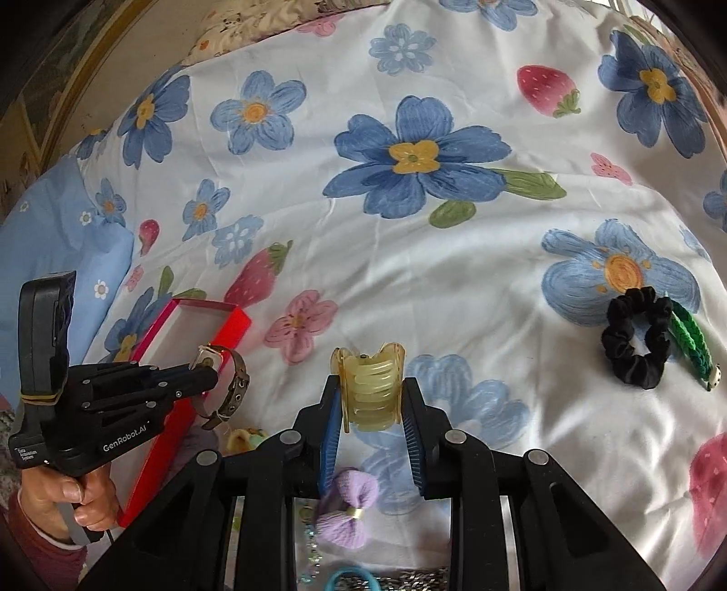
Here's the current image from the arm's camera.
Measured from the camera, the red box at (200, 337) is 30.3 centimetres away.
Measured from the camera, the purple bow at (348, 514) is 12.2 centimetres away.
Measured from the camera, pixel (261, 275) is 33.0 centimetres away.
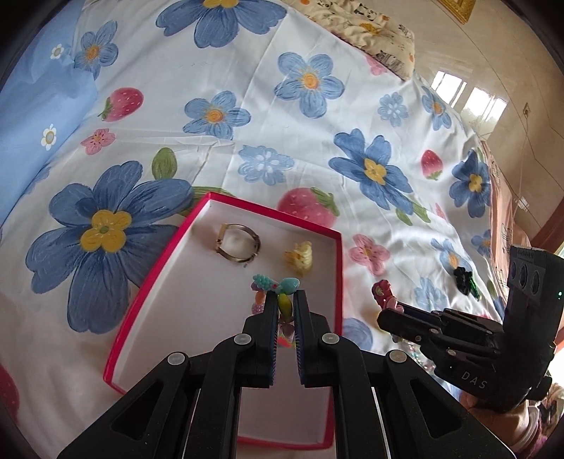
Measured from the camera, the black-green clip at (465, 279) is 37.1 centimetres away.
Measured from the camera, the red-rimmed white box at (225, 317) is 21.7 centimetres away.
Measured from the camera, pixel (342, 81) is 41.0 centimetres away.
